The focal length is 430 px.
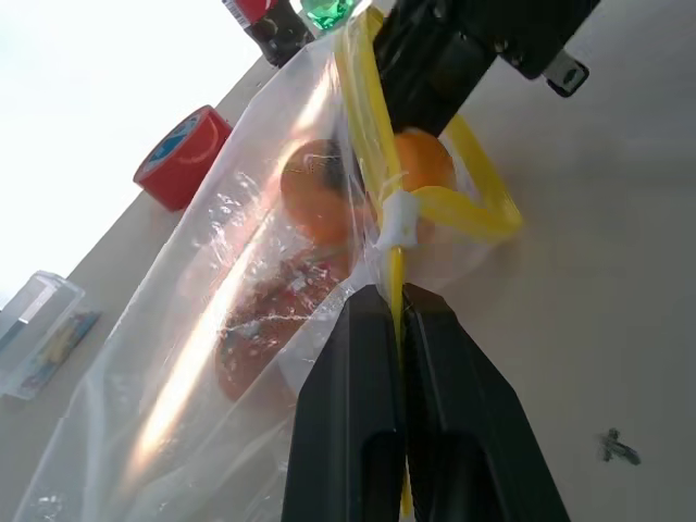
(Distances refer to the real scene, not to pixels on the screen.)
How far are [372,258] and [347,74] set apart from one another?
0.209 feet

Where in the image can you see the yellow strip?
(462, 203)

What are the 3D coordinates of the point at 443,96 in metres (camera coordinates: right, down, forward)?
(0.036, -0.065, 0.161)

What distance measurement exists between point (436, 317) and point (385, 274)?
0.02 m

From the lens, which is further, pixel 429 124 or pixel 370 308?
pixel 429 124

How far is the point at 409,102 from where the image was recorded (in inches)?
6.32

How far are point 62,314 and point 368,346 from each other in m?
0.39

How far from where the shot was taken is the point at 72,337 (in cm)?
37.9

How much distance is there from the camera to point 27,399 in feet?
1.20

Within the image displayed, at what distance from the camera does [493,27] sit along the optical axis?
14.0 cm

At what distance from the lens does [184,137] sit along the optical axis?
0.43 metres

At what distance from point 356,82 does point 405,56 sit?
0.143 feet

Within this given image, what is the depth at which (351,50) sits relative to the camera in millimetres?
130

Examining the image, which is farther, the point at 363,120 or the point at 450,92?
the point at 450,92

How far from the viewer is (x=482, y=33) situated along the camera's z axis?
142 millimetres

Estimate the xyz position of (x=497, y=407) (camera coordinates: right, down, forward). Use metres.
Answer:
(0.022, 0.020, 0.063)

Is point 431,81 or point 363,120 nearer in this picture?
point 363,120

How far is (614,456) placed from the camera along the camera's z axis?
11.7 cm
